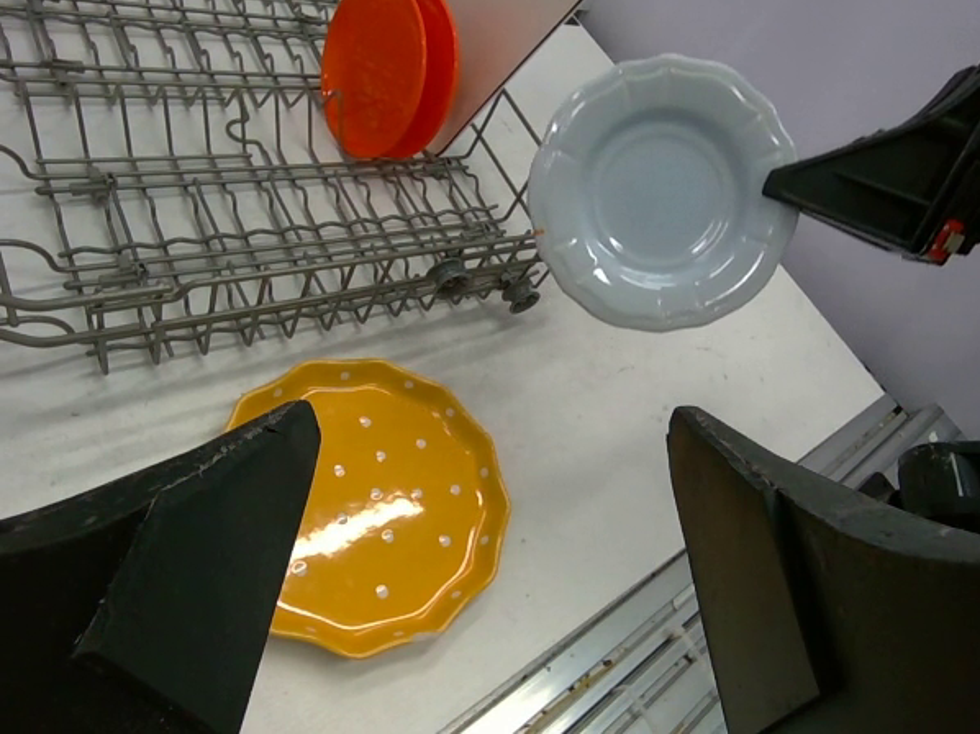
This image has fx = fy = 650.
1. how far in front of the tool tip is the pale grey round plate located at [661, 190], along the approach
0.216 m.
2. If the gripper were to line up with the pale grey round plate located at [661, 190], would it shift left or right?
Right.
